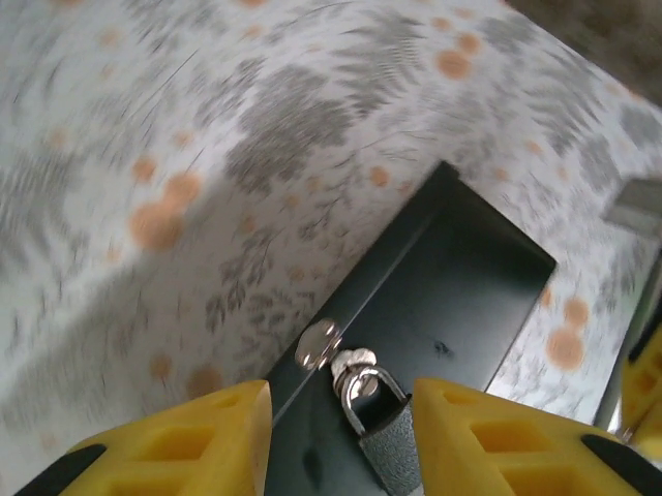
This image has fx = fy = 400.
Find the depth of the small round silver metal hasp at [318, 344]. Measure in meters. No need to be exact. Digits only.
0.17
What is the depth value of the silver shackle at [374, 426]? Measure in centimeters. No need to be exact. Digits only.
17
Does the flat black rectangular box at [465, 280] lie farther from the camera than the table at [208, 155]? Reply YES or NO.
NO
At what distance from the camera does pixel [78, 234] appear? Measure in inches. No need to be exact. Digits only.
13
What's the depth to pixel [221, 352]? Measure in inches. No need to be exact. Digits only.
13
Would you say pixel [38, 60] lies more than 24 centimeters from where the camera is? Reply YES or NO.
YES
